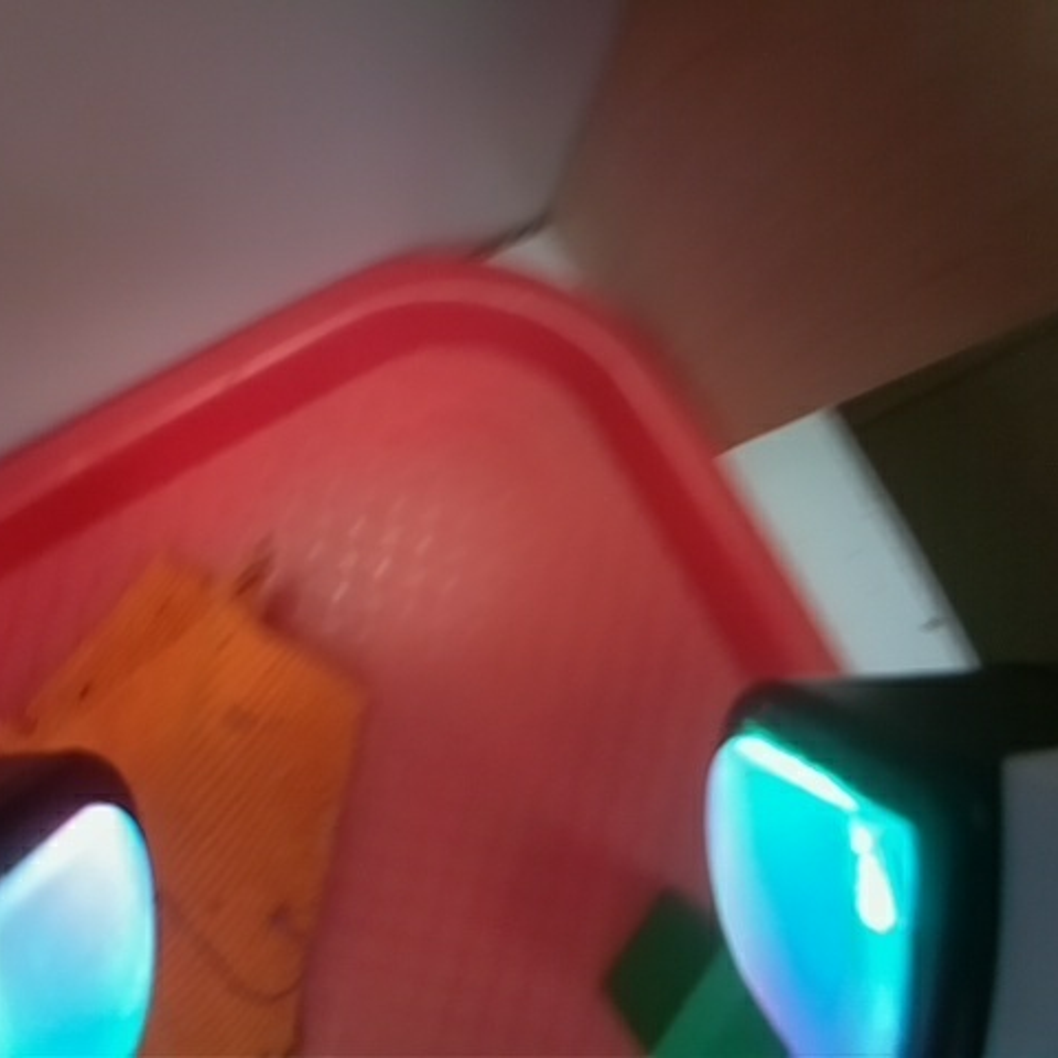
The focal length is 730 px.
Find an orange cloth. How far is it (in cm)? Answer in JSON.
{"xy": [225, 726], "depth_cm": 11.9}
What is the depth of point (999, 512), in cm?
17.3
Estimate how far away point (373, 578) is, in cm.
16.3
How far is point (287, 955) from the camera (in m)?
0.130
